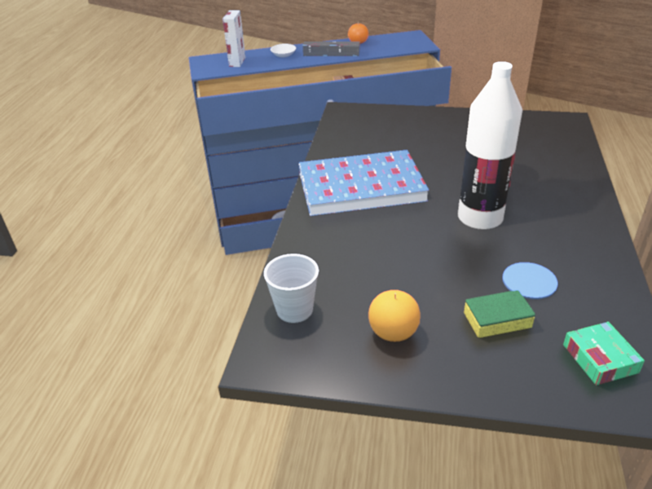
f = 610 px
More than 10 centimetres wide: is that true of the cup? -> No.
More than 2.9 centimetres wide: is that true of the sponge at (499, 313)? -> Yes.
More than 10 centimetres wide: is that true of the bottle? -> No.
Of the book and the bottle, which sits deeper in the scene? -> The book.
Need the bigger of the bottle and the cup. -> The bottle.
Measure the sponge at (499, 313) for me, longest side. Give it in centimeters. -> 9.9 centimetres.
